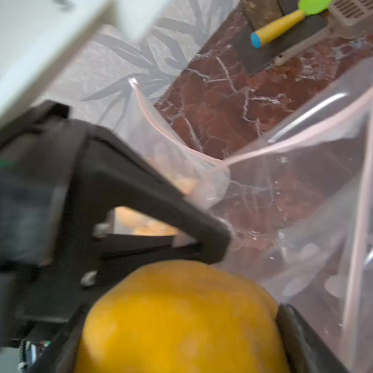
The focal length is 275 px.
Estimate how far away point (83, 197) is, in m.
0.092
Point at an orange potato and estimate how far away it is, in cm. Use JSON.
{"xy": [179, 332], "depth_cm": 7.0}
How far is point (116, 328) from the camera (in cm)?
7.2
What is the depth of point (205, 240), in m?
0.126
